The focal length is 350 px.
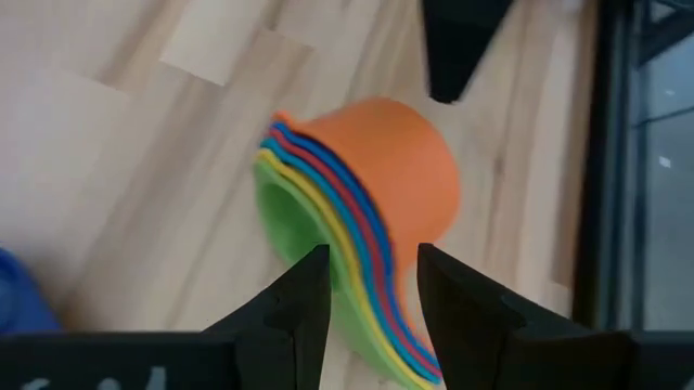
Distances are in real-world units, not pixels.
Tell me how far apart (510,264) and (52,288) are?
0.256m

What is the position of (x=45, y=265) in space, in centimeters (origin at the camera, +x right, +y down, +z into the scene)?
(-14.6, 3.3, 16.9)

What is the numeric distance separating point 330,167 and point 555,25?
285 mm

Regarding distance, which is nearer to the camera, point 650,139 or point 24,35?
point 24,35

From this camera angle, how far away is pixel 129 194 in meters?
0.186

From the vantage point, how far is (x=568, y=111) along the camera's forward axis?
27.4 centimetres

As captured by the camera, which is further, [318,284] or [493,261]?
[493,261]

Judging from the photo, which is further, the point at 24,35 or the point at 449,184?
the point at 24,35

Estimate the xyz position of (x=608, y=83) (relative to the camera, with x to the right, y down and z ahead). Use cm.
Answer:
(21.0, -9.0, 27.4)

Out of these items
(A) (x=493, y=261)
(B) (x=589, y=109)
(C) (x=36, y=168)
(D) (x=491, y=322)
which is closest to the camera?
(D) (x=491, y=322)

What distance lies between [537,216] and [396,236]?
0.158m

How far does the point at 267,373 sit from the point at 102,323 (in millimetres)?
169

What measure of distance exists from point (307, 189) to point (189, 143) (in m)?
0.106

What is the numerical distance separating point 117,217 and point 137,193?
0.015 m

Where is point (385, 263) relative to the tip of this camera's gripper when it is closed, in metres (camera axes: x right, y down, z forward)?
(0.006, 0.007, 0.027)

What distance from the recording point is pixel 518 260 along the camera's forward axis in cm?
22.9

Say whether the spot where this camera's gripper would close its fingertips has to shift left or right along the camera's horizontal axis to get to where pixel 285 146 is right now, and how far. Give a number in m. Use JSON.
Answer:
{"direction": "left", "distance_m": 0.033}

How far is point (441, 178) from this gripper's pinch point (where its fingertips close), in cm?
5.5

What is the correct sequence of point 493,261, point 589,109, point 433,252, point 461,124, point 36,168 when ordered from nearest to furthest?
1. point 433,252
2. point 36,168
3. point 493,261
4. point 461,124
5. point 589,109

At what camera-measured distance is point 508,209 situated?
9.35 inches

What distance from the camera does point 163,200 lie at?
189mm

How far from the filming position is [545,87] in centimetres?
27.5

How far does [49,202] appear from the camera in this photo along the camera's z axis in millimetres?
177

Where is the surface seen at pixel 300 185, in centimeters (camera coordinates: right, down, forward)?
(-1.6, -0.4, 13.2)

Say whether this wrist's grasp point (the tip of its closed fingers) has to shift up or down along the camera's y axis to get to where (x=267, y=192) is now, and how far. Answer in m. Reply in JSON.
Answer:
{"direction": "up", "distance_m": 0.021}

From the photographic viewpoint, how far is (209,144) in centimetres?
20.3

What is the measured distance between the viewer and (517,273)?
22.7cm
